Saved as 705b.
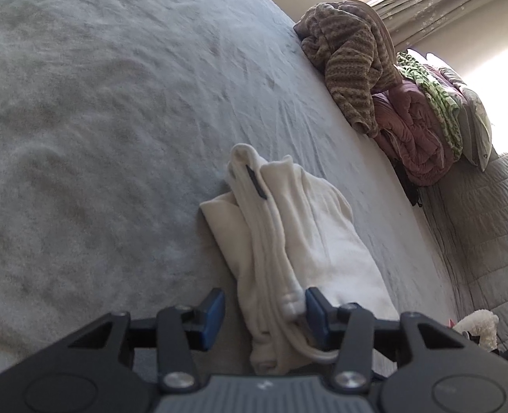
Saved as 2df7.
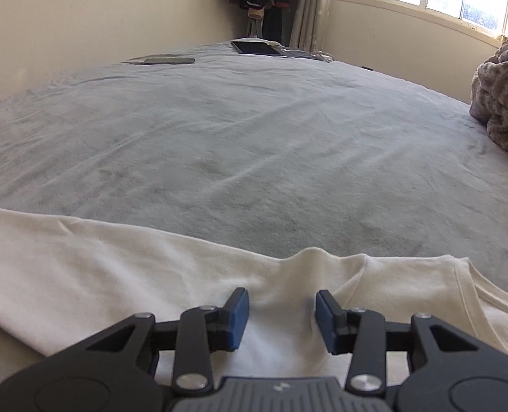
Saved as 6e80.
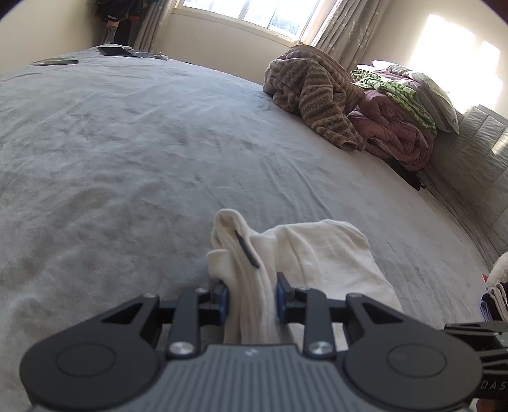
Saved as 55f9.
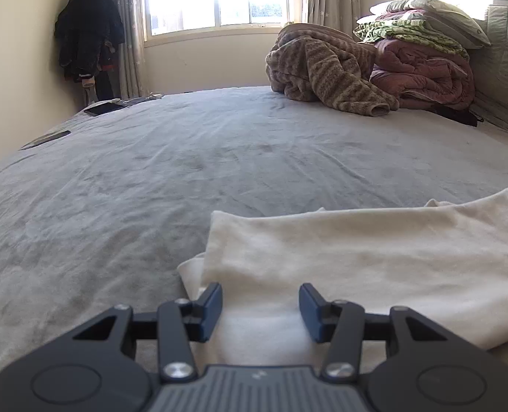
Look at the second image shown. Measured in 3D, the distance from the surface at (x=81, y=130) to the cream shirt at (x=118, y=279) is 29 cm.
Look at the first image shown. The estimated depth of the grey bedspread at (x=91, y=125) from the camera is 15 cm.
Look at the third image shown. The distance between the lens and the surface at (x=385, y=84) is 87 cm.
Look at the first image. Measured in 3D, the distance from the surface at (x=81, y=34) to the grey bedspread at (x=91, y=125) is 10 cm.
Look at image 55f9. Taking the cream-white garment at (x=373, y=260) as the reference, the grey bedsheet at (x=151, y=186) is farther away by 16 cm.
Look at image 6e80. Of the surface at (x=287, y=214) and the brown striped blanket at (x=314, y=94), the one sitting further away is the brown striped blanket at (x=314, y=94).
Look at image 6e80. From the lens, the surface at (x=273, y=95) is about 97 cm away.
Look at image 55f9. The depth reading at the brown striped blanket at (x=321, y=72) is 80 cm.
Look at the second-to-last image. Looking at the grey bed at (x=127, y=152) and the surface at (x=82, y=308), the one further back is the grey bed at (x=127, y=152).
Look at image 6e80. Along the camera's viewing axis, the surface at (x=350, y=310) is 9 cm out.
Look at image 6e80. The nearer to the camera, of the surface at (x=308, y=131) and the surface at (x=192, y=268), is the surface at (x=192, y=268).
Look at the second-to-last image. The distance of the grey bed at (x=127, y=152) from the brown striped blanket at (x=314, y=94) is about 72 cm.
